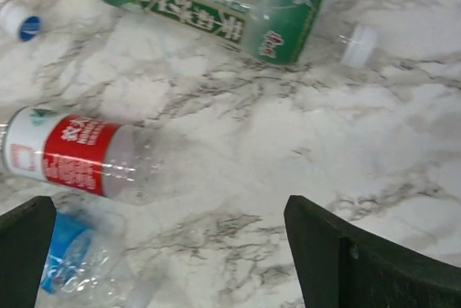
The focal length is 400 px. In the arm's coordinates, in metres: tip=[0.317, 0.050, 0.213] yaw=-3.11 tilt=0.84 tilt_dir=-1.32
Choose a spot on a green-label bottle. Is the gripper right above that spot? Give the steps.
Green-label bottle: at (248, 3)
Spot straight below the gripper: (229, 162)
Gap right in the picture ≈ 0.021 m
Gap up in the picture ≈ 0.113 m
Picture right, in the arm's axes = (cos(yaw), sin(yaw)) = (cos(-3.11), sin(-3.11)) = (-1.000, -0.032)
Picture up, in the arm's axes = (-sin(yaw), cos(yaw)) = (0.032, -1.000)
Move = gap right · picture right + gap up · picture up = 0.021 · (-1.000, -0.032) + 0.113 · (0.032, -1.000) = (-0.017, -0.114) m
Target = tip + move = (0.317, 0.050) + (-0.017, -0.114) = (0.300, -0.064) m
Length of the move = √((-0.017)² + (-0.114)²) = 0.115 m
Lined up (within 0.02 m)? 0.115 ≥ 0.02, so no
